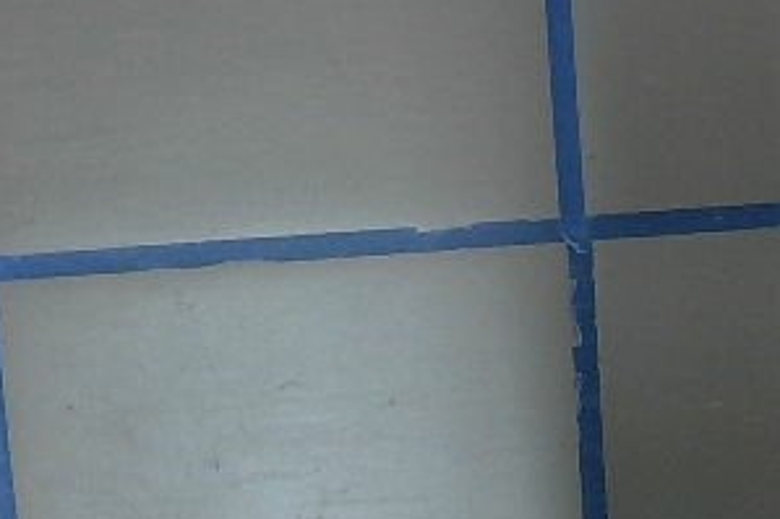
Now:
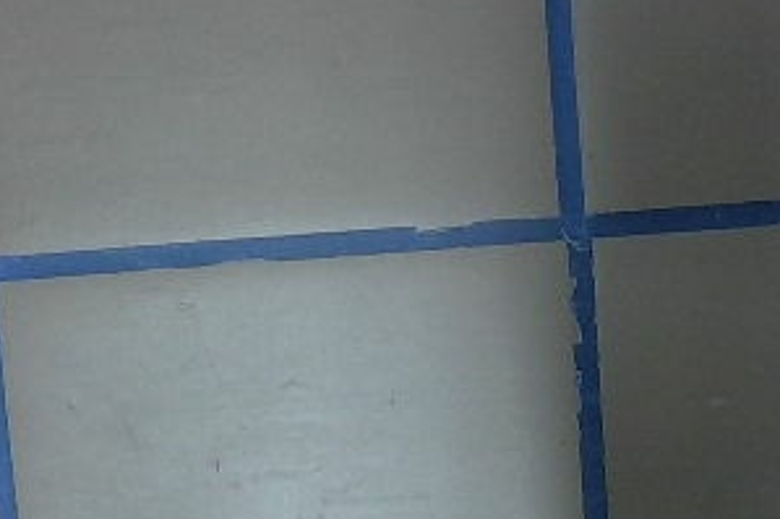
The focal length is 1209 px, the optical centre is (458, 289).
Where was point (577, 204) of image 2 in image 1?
[577, 206]
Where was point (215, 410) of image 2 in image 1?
[214, 411]
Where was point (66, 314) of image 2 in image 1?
[65, 314]
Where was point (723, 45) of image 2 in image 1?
[725, 47]
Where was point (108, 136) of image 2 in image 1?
[108, 136]
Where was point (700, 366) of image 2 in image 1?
[700, 368]
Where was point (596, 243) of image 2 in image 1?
[596, 245]
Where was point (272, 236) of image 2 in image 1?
[272, 236]
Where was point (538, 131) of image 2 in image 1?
[539, 132]
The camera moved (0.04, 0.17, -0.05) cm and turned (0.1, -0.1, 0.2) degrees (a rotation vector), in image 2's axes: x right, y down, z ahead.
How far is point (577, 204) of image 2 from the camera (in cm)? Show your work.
In image 1: (577, 206)
Lens distortion: small
With the camera's turn undone = (577, 206) rotated by (-0.1, 0.1, -0.2) degrees = (579, 208)
Parallax in y = 208 - 204 = 4 px, too small to triangulate
Depth ≈ 47.7 cm
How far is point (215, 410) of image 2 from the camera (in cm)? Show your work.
In image 1: (214, 411)
Lens distortion: small
With the camera's turn undone = (214, 411) rotated by (-0.1, 0.1, -0.2) degrees = (217, 414)
Parallax in y = 414 - 410 = 4 px, too small to triangulate
Depth ≈ 49.1 cm
